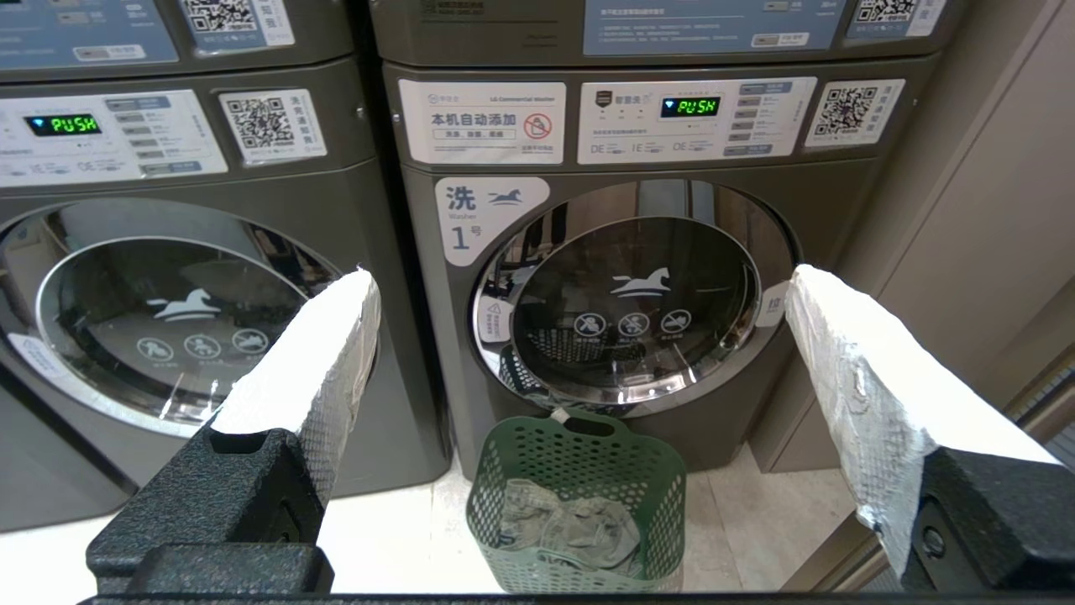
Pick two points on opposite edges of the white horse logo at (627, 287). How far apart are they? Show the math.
True size ≈ 8.5 cm
Opposite edges: (609, 291), (661, 281)
Size in the image = √((661 − 609)² + (291 − 281)²) = 53 px
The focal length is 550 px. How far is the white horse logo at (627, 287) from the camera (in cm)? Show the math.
Depth = focal length × true size ÷ size in the image = 550 × 8.5 ÷ 53 = 88.2 cm
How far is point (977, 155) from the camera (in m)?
0.730
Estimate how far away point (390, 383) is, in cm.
102.4
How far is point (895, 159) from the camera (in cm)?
79.7
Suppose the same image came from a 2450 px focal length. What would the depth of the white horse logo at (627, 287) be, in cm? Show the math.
Depth = focal length × true size ÷ size in the image = 2450 × 8.5 ÷ 53 = 392.9 cm
